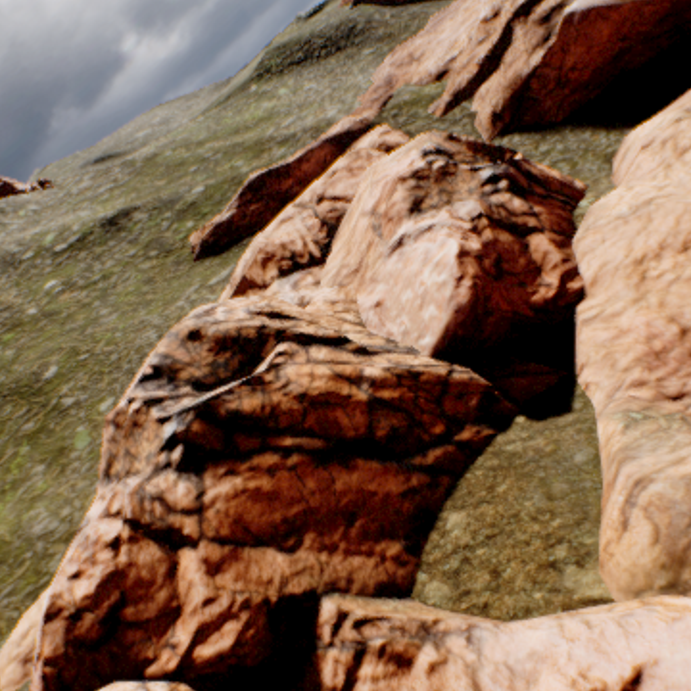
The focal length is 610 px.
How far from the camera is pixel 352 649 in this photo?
15883mm

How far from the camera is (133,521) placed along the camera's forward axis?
1854 cm

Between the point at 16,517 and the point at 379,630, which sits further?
the point at 16,517

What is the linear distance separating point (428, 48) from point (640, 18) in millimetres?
24469

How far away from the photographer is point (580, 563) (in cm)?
1657

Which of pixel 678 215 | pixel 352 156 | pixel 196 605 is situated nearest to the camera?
pixel 196 605

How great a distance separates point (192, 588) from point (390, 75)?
5150 centimetres

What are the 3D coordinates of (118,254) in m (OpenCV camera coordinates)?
(-18.24, -7.14, 50.33)

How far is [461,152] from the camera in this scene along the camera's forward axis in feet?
102

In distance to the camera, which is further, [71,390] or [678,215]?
[71,390]

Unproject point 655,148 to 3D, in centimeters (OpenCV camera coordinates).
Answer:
(1396, -875, 2828)

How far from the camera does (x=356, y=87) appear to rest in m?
62.0

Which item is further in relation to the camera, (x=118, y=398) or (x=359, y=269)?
(x=118, y=398)

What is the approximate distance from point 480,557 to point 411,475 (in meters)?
3.52

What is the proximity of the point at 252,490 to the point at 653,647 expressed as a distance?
11409 millimetres

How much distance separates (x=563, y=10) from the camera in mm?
39528

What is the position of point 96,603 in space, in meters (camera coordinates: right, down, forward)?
(-7.18, 7.49, 17.28)

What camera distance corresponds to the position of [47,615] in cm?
1701

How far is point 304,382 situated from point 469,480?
21.4ft

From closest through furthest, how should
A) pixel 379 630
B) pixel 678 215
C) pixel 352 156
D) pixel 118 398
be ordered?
1. pixel 379 630
2. pixel 678 215
3. pixel 118 398
4. pixel 352 156

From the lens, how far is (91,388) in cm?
3466

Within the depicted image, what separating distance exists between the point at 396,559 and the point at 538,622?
487 centimetres

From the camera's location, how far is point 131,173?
65.9 meters
